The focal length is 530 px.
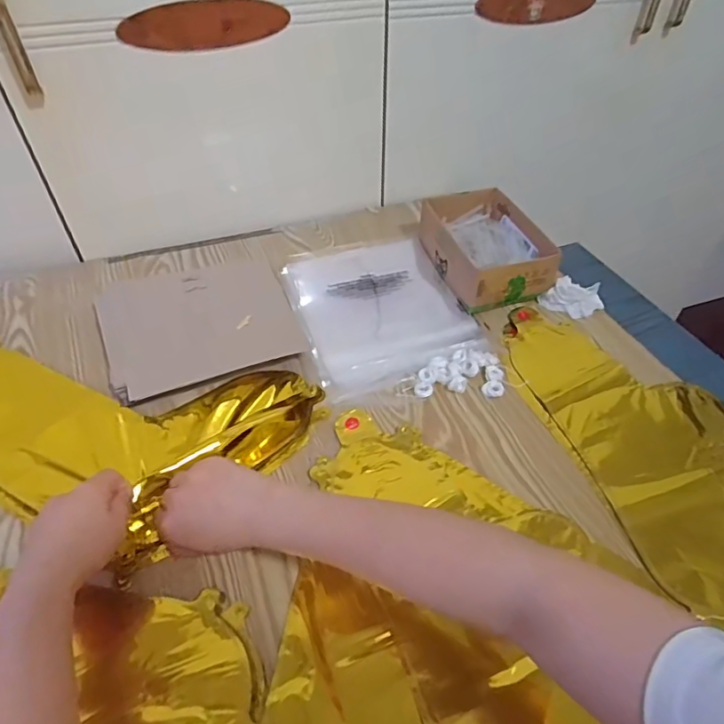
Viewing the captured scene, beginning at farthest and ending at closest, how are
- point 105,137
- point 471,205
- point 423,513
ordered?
1. point 471,205
2. point 105,137
3. point 423,513

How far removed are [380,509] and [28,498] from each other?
34.6 centimetres

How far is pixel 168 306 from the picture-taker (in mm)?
662

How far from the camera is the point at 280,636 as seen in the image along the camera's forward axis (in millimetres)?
421

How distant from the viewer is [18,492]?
0.51m

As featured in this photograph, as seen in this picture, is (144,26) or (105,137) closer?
(144,26)

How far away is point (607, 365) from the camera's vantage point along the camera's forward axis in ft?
2.05

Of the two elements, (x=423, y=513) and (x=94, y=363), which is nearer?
(x=423, y=513)

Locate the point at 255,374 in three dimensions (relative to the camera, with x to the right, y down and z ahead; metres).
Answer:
(-0.121, 0.014, 0.612)

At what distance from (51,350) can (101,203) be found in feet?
0.71

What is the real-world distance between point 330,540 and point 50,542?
194mm

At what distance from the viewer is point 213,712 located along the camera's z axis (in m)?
0.38

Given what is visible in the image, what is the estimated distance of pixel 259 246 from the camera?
0.79 meters

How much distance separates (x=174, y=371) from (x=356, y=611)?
32.9cm

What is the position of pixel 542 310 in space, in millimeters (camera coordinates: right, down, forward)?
(248, -71, 710)

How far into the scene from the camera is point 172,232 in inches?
30.68

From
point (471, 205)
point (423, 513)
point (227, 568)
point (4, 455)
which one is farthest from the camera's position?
point (471, 205)

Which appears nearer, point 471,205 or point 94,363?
point 94,363

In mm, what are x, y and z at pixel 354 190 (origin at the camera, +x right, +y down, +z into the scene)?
(-12, -276, 850)

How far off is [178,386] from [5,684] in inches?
12.92

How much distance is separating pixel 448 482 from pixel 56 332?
0.50m

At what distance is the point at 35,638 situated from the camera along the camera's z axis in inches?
12.69

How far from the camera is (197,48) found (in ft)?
2.11
